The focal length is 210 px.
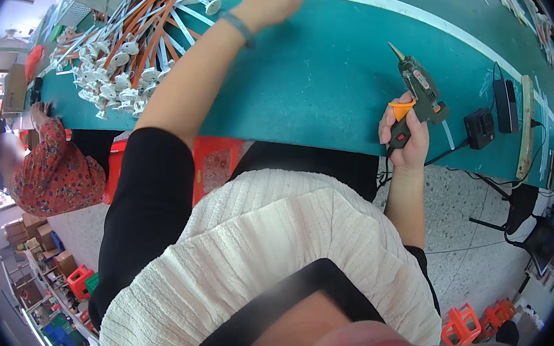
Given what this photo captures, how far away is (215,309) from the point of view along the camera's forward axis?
4.79 inches

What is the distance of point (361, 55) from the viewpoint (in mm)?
295

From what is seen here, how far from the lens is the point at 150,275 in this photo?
0.374 ft

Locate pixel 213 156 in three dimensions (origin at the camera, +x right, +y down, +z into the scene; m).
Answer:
(-0.365, -0.091, 1.135)

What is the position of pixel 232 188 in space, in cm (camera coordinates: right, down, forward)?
(-4.7, 1.7, 21.5)

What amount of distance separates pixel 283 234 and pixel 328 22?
357 mm

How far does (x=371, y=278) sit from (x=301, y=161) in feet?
1.228

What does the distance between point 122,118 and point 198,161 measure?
0.338 meters

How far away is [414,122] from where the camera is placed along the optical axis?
0.225 meters

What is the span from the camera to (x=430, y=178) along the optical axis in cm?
96.1

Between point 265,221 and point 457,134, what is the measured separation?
0.396 meters

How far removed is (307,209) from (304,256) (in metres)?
0.056

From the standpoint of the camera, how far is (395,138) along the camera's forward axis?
26.9 cm

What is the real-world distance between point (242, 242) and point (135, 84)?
0.329 metres

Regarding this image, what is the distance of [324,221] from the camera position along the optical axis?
0.223m

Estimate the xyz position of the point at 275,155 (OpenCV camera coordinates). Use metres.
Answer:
(-0.003, -0.044, 0.526)

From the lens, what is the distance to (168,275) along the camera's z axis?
0.123 m

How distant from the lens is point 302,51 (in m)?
0.311
